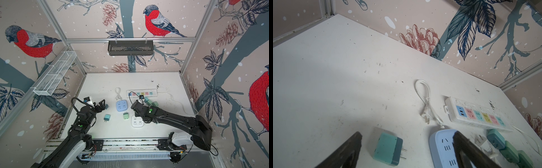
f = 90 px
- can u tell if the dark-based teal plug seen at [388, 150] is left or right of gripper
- left
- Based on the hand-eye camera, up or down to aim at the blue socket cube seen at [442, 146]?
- down
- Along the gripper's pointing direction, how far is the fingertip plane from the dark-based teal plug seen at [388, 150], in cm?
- 3.9 centimeters
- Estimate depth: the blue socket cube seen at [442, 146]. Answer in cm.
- 21.0 centimeters
